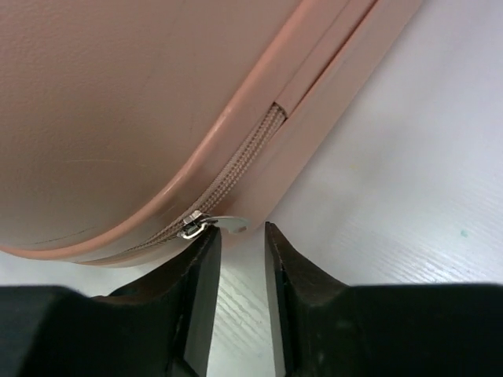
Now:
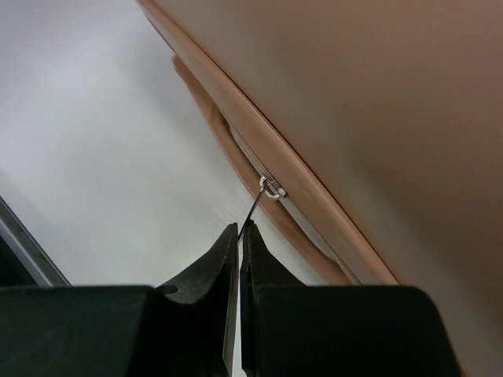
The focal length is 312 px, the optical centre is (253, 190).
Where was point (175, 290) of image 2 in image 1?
on the gripper
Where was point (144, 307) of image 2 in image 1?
on the gripper
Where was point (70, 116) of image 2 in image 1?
out of view
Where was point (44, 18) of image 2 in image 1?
out of view
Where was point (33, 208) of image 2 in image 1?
out of view
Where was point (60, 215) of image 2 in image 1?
out of view
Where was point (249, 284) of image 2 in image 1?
on the gripper
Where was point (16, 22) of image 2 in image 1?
out of view
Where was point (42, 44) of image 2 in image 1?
out of view
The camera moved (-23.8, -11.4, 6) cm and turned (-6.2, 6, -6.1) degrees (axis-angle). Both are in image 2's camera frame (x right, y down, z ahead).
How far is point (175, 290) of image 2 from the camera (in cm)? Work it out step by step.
In image 1: it moves with the camera, so can't triangulate
Estimated depth ≈ 7.3 cm
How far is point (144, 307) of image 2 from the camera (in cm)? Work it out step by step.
In image 1: it moves with the camera, so can't triangulate
Estimated depth ≈ 3.2 cm
